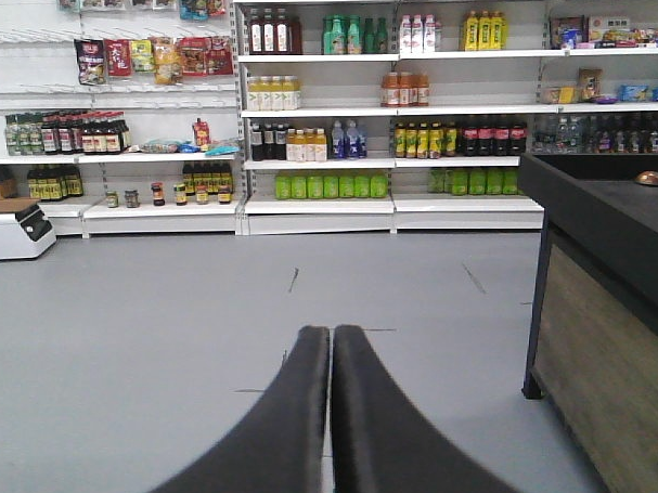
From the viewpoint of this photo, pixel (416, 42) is 294.9 cm away.
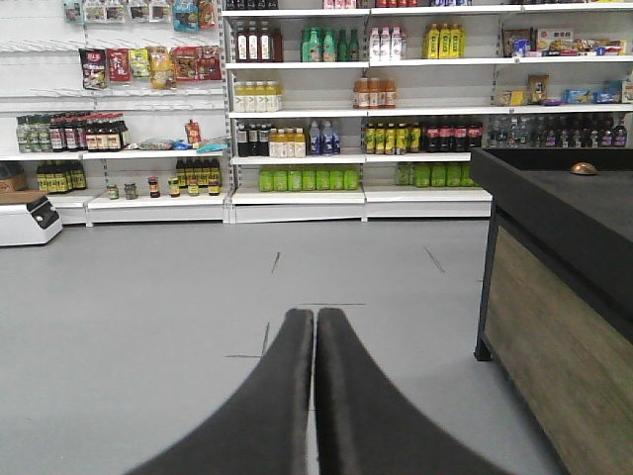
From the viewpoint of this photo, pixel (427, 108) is 337.9 cm away.
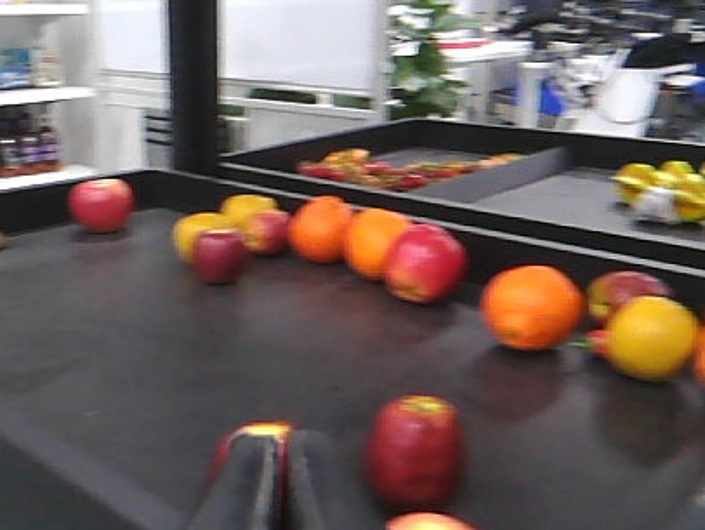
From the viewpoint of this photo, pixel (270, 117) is 236.1 cm away.
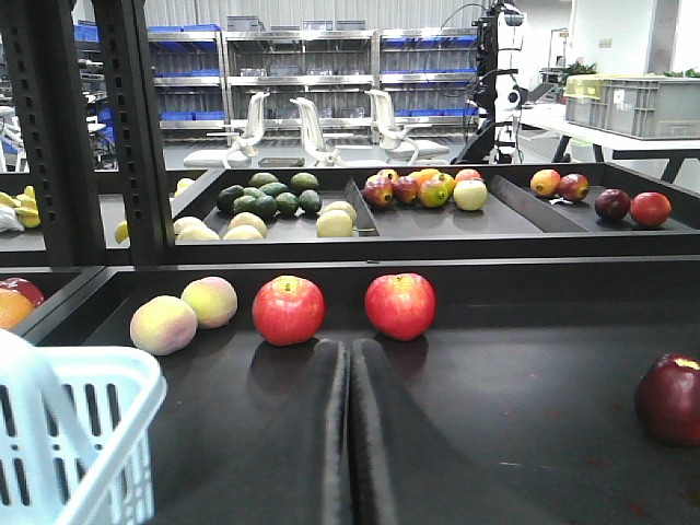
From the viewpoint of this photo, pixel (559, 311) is 83.5 cm away.
